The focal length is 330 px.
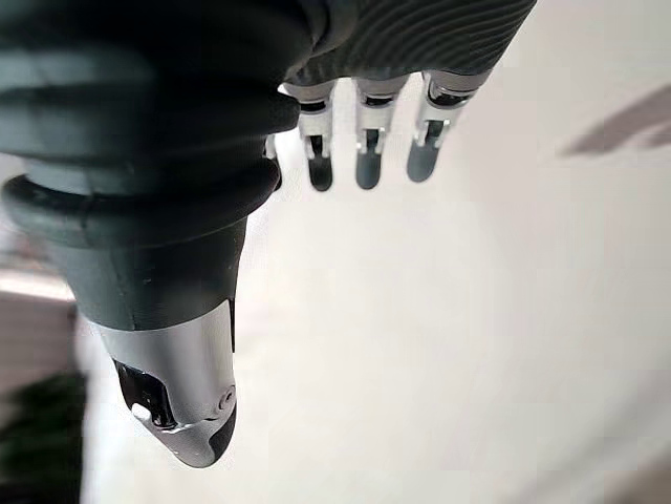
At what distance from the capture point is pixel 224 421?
0.090 metres

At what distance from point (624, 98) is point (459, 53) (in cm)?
23.2

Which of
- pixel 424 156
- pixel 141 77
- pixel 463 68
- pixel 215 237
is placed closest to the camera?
pixel 141 77

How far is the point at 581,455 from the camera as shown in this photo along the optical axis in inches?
9.28

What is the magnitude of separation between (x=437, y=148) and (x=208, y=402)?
0.148 metres

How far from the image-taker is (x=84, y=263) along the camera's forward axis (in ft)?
0.185

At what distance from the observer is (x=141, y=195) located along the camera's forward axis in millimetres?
50

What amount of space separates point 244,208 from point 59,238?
2.9cm

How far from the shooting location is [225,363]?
8.3cm

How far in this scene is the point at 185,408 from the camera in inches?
3.08

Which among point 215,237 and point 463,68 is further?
point 463,68

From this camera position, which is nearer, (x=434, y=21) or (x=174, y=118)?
(x=174, y=118)

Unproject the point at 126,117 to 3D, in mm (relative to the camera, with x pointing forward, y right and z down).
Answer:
(43, -25, -20)

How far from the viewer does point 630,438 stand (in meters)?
0.226

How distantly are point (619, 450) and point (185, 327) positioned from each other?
30.7 centimetres

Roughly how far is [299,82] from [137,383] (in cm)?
9.2

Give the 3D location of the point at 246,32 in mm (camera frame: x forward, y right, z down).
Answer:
(48, -11, -34)

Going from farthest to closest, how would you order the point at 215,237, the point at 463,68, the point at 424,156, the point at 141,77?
the point at 424,156
the point at 463,68
the point at 215,237
the point at 141,77

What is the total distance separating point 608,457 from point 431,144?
0.254 metres

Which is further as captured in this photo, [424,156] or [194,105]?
[424,156]

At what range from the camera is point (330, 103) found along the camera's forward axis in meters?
0.131

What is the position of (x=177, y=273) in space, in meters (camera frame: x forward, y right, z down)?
(0.061, -0.026, 0.001)

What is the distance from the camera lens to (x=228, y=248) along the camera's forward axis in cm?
6.7
